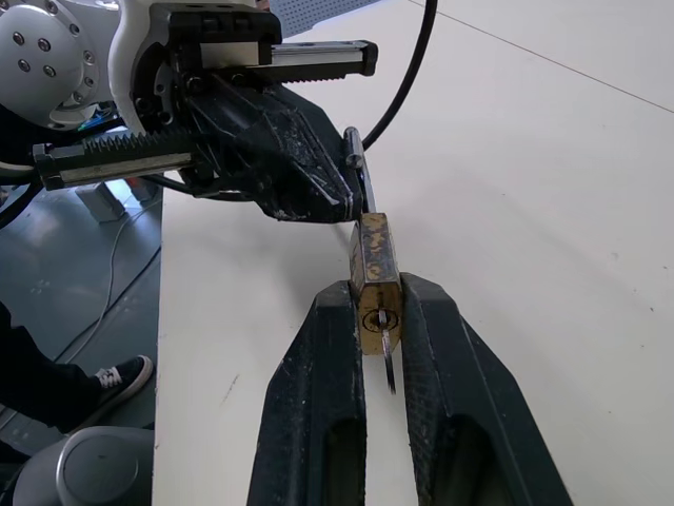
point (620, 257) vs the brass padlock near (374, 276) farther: point (620, 257)
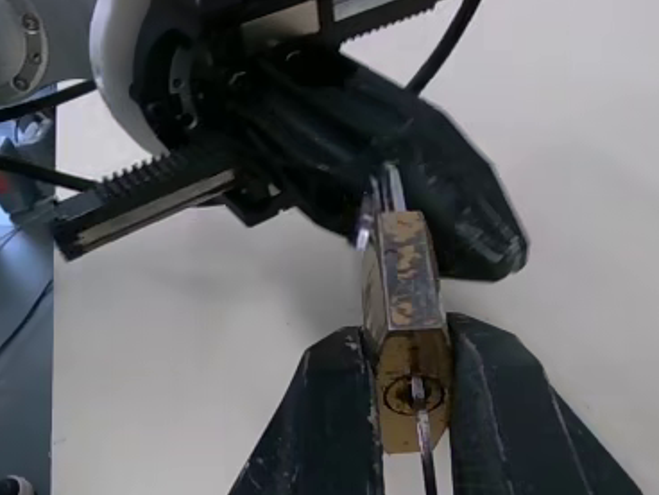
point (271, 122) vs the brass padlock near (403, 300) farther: point (271, 122)
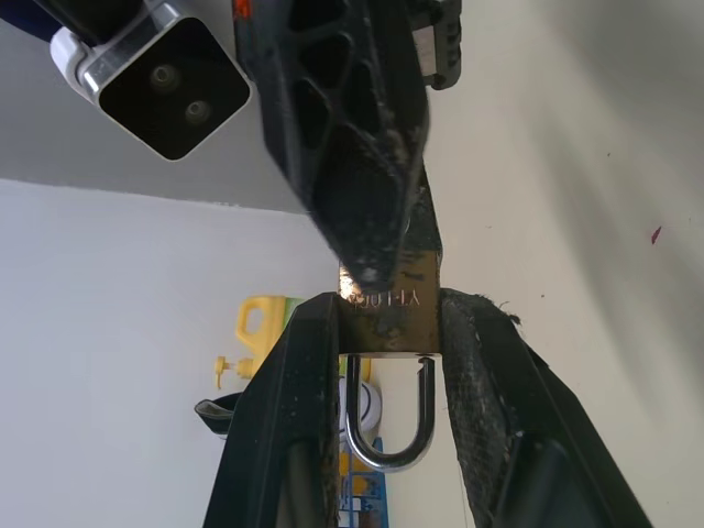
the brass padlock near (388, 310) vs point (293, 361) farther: brass padlock near (388, 310)
